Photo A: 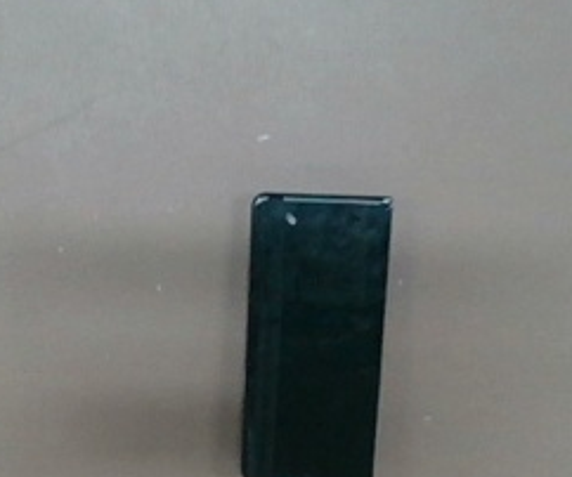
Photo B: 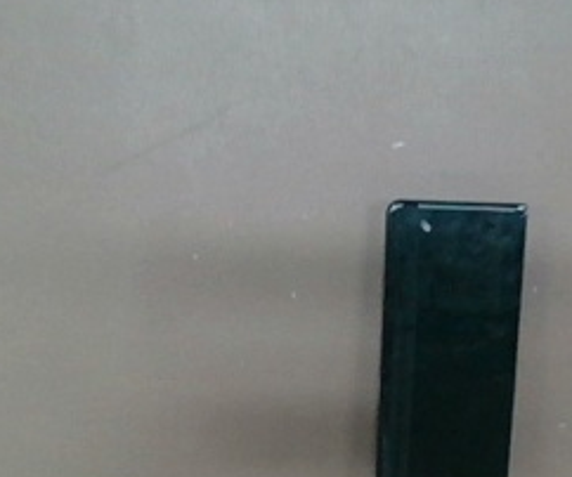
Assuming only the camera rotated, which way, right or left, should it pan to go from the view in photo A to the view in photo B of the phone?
left
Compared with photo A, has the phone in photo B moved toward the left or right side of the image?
right
